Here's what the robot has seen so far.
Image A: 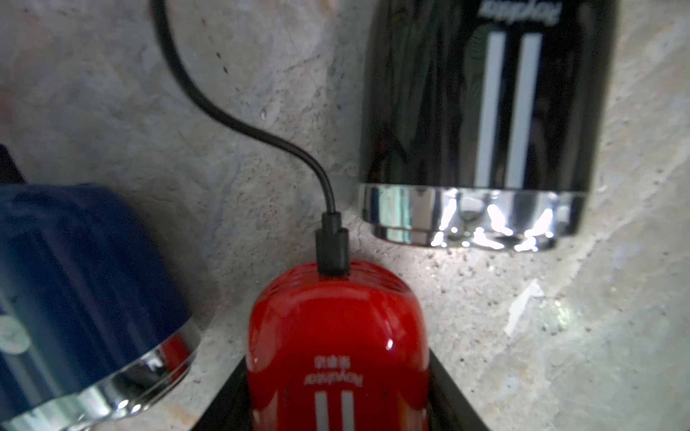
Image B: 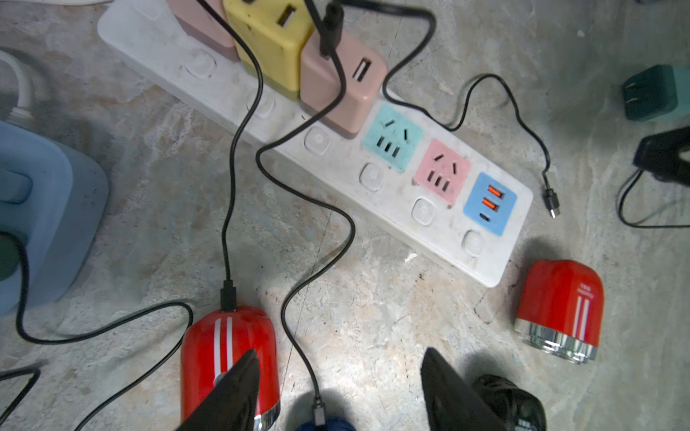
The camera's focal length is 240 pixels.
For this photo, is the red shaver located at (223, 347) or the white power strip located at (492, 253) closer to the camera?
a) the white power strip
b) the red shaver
b

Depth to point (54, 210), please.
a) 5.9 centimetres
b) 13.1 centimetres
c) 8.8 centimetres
b

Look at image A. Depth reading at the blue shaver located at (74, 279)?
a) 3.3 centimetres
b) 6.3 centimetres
b

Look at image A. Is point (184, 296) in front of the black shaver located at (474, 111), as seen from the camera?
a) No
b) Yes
a

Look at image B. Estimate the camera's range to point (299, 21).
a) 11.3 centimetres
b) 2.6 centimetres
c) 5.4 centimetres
a

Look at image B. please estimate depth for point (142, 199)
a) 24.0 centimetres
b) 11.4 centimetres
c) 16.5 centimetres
c

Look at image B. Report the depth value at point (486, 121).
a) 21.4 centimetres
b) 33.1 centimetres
a

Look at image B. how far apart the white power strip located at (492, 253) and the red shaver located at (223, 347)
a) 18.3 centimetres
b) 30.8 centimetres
a

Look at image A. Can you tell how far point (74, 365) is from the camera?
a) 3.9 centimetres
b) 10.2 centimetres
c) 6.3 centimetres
c

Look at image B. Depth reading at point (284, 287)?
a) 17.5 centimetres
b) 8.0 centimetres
a

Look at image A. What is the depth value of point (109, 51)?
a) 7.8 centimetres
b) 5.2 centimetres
a

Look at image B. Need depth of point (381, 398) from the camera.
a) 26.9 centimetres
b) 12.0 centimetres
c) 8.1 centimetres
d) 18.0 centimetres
d

